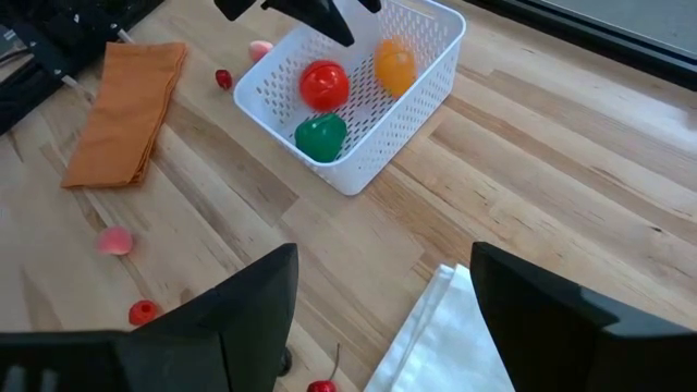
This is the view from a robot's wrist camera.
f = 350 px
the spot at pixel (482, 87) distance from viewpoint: 38.4 cm
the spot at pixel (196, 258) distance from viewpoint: 37.4 cm
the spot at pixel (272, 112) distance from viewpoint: 38.9 cm
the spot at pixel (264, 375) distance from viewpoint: 7.8 cm
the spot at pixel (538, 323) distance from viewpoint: 7.3 cm
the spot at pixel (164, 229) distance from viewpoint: 39.7 cm
